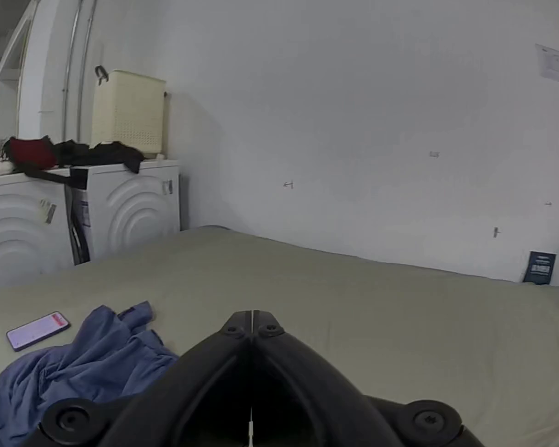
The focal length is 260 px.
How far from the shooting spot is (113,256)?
0.846 meters

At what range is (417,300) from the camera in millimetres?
724

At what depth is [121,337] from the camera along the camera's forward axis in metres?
0.430

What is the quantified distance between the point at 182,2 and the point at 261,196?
1447 mm

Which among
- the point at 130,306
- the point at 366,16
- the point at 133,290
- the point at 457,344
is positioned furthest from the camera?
the point at 366,16

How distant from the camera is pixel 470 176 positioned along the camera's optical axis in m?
0.894

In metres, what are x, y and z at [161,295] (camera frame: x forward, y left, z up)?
(0.660, 0.323, -0.207)

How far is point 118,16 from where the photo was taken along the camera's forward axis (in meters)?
1.377

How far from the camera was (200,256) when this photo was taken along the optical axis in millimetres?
950

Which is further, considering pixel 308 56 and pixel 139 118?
pixel 139 118

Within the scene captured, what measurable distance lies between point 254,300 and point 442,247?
83.4 cm

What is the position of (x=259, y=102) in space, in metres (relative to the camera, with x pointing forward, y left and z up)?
(1.203, 0.091, 0.602)

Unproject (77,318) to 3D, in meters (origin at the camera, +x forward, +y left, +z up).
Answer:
(0.487, 0.490, -0.249)

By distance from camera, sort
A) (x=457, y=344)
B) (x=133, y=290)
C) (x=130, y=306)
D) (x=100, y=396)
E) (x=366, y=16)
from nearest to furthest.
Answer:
(x=100, y=396) → (x=457, y=344) → (x=130, y=306) → (x=133, y=290) → (x=366, y=16)

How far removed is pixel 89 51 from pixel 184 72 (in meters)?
0.891

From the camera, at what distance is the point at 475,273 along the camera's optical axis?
3.107 feet

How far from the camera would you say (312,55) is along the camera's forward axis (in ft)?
3.429

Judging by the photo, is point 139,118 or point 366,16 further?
point 139,118

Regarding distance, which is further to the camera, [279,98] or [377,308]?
[279,98]

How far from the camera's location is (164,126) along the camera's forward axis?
58.68 inches

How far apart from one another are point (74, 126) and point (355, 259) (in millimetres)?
1975

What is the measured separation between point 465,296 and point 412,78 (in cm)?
86.7

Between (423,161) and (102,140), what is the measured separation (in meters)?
1.570
